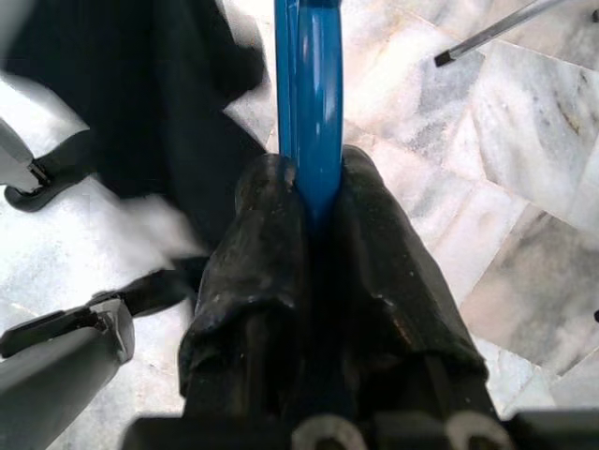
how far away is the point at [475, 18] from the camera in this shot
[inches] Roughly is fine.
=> Roughly 32 in from the viewpoint.
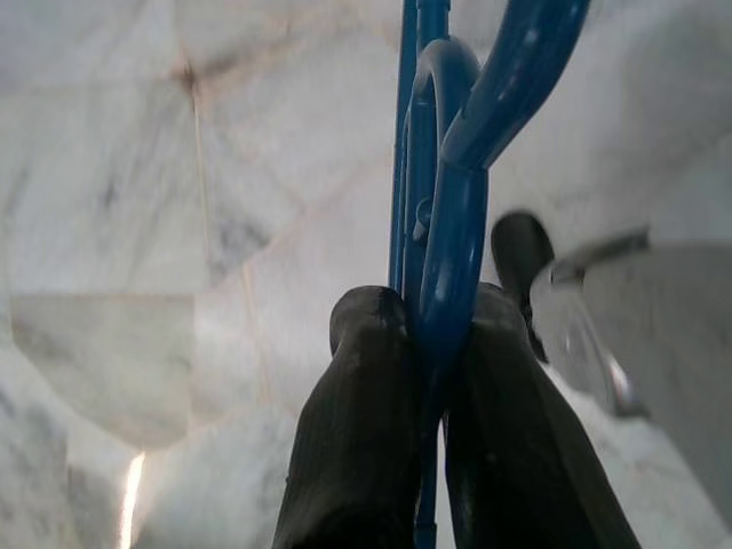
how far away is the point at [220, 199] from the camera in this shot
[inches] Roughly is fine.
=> Roughly 26 in from the viewpoint.
